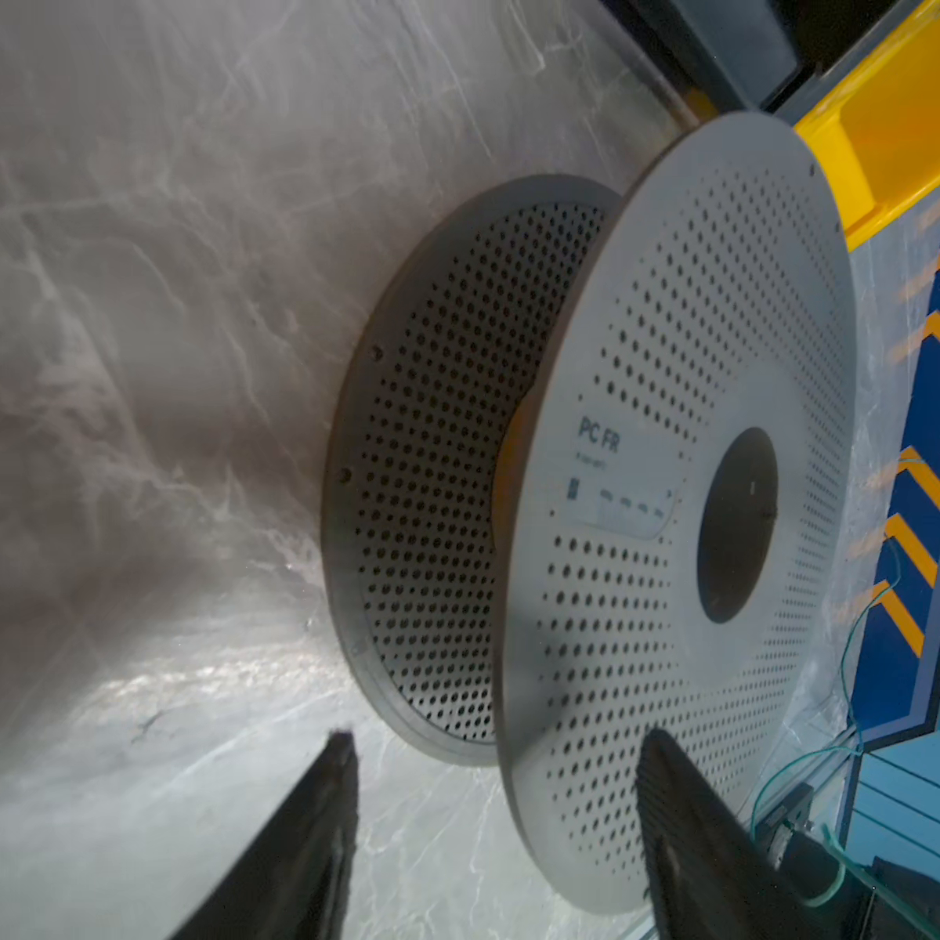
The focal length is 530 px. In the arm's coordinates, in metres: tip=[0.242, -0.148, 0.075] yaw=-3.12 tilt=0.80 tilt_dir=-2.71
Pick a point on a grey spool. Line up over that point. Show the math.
Grey spool: pixel (440, 377)
Where the gripper would land: (498, 765)
Error right in the image ≈ 0.033 m, ignoring height (the point only appears left of the landing spot because of the viewpoint)
Error up in the image ≈ 0.063 m
Image right, in the arm's axes = (cos(yaw), sin(yaw)) = (cos(-3.12), sin(-3.12)) = (-1.000, -0.022)
Image up, in the arm's axes = (-sin(yaw), cos(yaw)) = (0.022, -1.000)
Move = error right · image right + error up · image up = 0.033 · (-1.000, -0.022) + 0.063 · (0.022, -1.000) = (-0.032, -0.064) m
Target = tip + move = (0.242, -0.148) + (-0.032, -0.064) = (0.210, -0.212) m
Distance to move = √((-0.032)² + (-0.064)²) = 0.072 m
Lined up before moving (within 0.02 m)? 0.072 ≥ 0.02, so no
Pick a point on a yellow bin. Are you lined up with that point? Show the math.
Yellow bin: pixel (890, 131)
Where the gripper would land: (498, 765)
Error right in the image ≈ 0.297 m
Error up in the image ≈ 0.178 m
Image right, in the arm's axes = (cos(yaw), sin(yaw)) = (cos(-3.12), sin(-3.12)) = (-1.000, -0.022)
Image up, in the arm's axes = (-sin(yaw), cos(yaw)) = (0.022, -1.000)
Move = error right · image right + error up · image up = 0.297 · (-1.000, -0.022) + 0.178 · (0.022, -1.000) = (-0.293, -0.185) m
Target = tip + move = (0.242, -0.148) + (-0.293, -0.185) = (-0.051, -0.333) m
Distance to move = √((-0.293)² + (-0.185)²) = 0.347 m
Lined up (within 0.02 m)? 0.347 ≥ 0.02, so no
